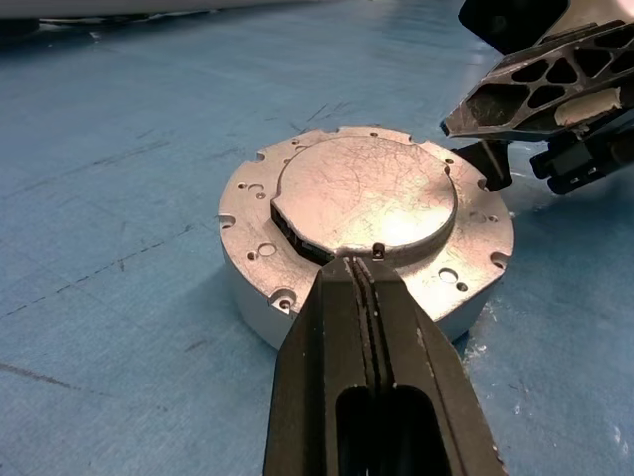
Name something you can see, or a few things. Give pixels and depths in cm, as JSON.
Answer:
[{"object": "lid", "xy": [364, 194], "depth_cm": 12.5}]

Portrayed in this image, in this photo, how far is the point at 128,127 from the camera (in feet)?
0.839

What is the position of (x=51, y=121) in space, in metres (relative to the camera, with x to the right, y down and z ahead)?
(-0.177, -0.078, 0.260)

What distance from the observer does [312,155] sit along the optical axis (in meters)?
0.139

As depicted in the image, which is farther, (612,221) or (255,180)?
(612,221)

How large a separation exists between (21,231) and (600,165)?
23.9cm

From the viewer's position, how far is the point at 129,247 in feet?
0.527

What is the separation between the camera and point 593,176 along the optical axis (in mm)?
158

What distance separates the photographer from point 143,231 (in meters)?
0.169

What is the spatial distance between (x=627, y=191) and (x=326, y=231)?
20.0cm

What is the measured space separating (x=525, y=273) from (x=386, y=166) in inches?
2.97

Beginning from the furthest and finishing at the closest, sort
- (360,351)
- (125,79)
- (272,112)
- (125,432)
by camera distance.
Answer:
(125,79) → (272,112) → (125,432) → (360,351)

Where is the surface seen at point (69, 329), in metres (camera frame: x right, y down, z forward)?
(-0.081, 0.030, 0.127)

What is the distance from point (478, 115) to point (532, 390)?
91mm

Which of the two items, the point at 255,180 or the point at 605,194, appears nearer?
the point at 255,180

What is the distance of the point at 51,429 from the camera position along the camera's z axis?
10.1cm

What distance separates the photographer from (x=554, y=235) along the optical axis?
0.595 feet

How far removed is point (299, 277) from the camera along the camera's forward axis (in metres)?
0.114
